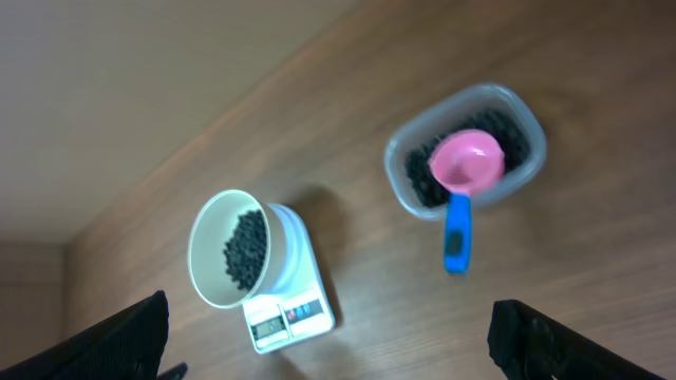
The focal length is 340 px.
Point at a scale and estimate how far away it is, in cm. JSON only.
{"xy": [287, 312], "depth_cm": 51.3}
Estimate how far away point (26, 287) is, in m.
0.898
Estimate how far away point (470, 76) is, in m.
0.456
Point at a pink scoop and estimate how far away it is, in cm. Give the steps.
Pixel: (466, 163)
Edges: (437, 177), (499, 146)
Apparent size = √((499 - 437)² + (177 - 146)²) = 69 px
Actual size ≈ 7.2 cm
Depth = focal length · actual size / apparent size = 340 · 7.2 / 69 = 35.5 cm
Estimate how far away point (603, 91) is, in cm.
37.4
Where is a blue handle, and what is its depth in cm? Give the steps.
Pixel: (458, 216)
Edges: (456, 273), (460, 195)
Apparent size = √((460 - 456)² + (273 - 195)²) = 78 px
Actual size ≈ 8.0 cm
Depth = focal length · actual size / apparent size = 340 · 8.0 / 78 = 34.9 cm
